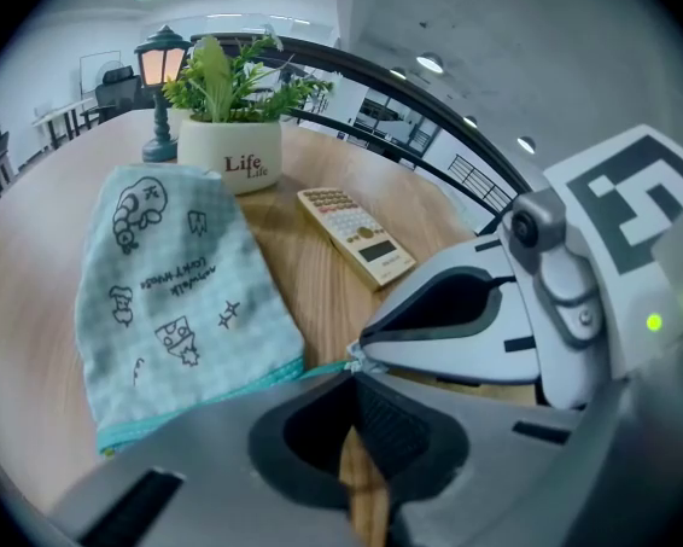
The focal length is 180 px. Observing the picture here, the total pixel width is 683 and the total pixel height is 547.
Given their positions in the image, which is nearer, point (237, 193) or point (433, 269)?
point (433, 269)

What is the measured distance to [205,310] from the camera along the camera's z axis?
90 mm

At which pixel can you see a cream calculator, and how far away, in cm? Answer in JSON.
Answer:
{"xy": [357, 233], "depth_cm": 18.7}

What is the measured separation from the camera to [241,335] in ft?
0.301

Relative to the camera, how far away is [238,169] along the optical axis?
0.164m

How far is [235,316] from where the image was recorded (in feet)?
0.307

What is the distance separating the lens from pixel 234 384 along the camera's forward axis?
79mm

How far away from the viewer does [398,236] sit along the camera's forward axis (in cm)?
24.3

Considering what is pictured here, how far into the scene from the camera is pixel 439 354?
0.255 feet

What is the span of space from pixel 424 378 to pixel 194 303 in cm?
16.9

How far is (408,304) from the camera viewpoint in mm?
108

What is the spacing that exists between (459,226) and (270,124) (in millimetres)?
426

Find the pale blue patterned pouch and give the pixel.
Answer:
[174, 297]

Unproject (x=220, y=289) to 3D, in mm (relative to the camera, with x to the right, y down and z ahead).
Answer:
(-72, 9, 99)

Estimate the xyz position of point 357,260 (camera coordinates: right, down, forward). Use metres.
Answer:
(0.015, -0.012, 0.164)

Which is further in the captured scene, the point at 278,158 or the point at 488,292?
the point at 278,158

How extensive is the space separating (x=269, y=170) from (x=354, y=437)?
0.271 metres

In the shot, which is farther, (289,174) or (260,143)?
(289,174)

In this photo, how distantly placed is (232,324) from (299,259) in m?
0.083

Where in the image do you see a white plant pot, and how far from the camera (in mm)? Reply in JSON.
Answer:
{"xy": [231, 153], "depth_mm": 149}
